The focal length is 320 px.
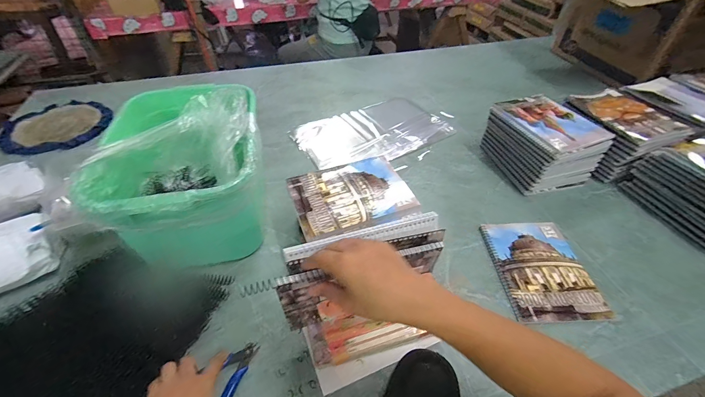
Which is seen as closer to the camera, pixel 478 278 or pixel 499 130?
pixel 478 278

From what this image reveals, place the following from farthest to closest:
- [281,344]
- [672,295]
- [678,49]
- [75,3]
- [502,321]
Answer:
1. [75,3]
2. [678,49]
3. [672,295]
4. [281,344]
5. [502,321]

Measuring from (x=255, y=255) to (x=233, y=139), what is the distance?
0.21m

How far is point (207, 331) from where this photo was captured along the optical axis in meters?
0.48

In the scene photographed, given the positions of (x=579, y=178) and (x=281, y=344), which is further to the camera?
(x=579, y=178)

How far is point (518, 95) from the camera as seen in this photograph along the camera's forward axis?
3.304 feet

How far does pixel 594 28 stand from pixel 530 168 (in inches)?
32.11

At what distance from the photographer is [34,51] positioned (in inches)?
72.20

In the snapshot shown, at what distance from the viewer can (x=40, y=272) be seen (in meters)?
0.52

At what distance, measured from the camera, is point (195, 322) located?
48.4cm

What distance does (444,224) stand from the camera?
2.083 feet

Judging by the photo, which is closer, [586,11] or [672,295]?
[672,295]

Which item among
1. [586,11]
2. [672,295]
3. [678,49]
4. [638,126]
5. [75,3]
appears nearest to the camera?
[672,295]

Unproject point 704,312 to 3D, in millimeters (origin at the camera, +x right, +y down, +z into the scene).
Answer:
(575, 187, 515)

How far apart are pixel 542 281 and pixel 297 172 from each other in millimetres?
546

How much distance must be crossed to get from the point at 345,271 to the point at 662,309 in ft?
1.89

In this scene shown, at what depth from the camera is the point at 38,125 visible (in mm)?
895

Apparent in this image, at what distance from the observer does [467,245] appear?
595 millimetres

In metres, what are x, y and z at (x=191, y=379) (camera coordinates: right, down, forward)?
(-0.189, 0.213, 0.371)

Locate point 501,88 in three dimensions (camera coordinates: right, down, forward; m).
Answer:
(0.496, -0.364, 1.048)

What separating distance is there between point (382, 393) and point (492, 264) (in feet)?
0.96

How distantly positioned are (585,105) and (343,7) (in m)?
1.36

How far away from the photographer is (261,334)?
0.48m
